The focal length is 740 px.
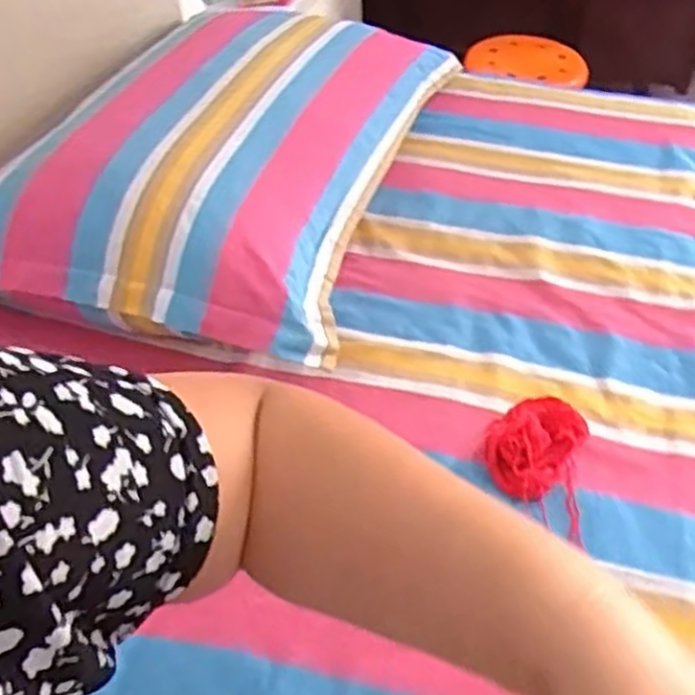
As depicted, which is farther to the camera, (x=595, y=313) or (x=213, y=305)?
(x=595, y=313)

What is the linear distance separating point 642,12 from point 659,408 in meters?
1.422

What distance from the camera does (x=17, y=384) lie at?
25.4 centimetres

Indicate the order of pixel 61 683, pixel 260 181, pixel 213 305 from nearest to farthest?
pixel 61 683 < pixel 213 305 < pixel 260 181

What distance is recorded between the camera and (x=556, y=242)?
900 millimetres

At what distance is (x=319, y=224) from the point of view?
0.841m

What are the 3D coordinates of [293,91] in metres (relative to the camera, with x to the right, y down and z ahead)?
(-0.064, -0.311, 0.883)

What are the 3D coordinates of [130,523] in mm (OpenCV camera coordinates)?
(-74, 60, 276)

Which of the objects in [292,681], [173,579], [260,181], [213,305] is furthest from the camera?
[260,181]

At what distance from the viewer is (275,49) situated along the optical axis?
0.936 m

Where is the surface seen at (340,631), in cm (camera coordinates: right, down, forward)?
(-0.2, 22.1, 61.5)

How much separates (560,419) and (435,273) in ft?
0.879

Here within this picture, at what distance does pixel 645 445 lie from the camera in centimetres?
71.1

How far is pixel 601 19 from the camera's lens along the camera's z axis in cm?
177.6

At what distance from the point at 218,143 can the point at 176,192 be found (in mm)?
86

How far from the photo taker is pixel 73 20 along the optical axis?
3.359 ft

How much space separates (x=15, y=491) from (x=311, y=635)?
424 mm

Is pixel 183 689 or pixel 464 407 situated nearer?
pixel 183 689

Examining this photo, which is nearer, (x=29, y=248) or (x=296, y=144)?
(x=29, y=248)

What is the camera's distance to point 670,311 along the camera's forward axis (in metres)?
0.815

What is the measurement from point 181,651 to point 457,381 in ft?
1.131

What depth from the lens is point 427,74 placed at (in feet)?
3.506

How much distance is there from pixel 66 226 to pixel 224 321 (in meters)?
0.194
